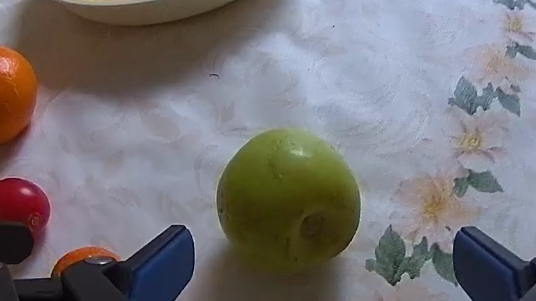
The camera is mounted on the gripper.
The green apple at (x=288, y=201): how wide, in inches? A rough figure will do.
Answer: 2 inches
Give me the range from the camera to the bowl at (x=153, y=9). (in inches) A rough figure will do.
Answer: 10 inches
